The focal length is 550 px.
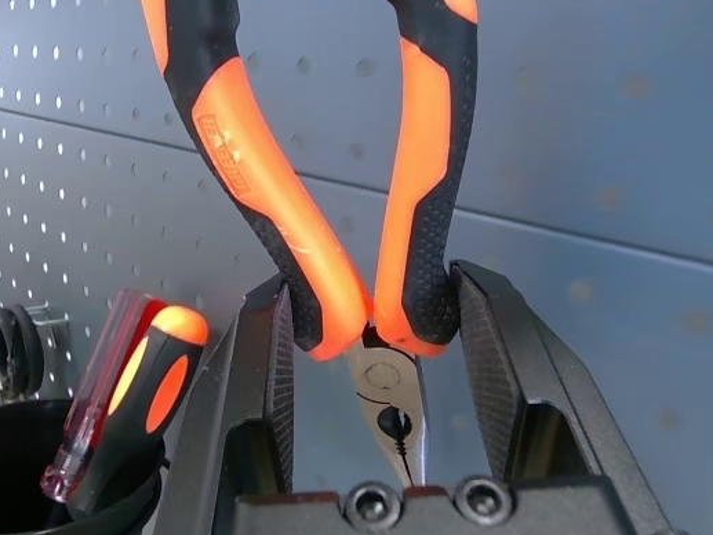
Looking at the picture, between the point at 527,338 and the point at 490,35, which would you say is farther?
the point at 490,35

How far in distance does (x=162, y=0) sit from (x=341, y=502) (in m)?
0.074

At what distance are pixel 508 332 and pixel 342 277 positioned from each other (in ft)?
0.104

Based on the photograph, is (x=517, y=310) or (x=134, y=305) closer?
(x=517, y=310)

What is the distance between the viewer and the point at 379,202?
0.164 m

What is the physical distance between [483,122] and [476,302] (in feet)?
0.199

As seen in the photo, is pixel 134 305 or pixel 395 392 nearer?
pixel 395 392

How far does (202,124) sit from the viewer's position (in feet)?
0.316

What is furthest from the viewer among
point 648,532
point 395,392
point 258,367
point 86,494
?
point 86,494

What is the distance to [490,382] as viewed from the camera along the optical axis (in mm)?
92

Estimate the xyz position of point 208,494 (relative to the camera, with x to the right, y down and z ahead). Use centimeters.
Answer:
(-1.8, 2.8, 6.6)

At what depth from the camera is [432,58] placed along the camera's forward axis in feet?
0.271

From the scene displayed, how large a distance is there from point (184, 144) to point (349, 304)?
141 millimetres

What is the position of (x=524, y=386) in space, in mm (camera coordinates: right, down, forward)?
(24, 17, 80)

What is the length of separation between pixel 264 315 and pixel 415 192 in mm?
34

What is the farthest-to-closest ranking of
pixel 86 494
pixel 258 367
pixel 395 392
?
1. pixel 86 494
2. pixel 395 392
3. pixel 258 367

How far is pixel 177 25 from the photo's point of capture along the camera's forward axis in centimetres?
8.1

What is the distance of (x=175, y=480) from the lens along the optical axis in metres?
0.069

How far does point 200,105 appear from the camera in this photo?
93mm

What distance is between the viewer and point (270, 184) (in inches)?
3.79

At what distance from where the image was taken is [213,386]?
0.083 m

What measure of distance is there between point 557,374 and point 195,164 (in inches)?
6.66

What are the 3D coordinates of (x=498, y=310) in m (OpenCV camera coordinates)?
(0.025, 0.008, 0.097)
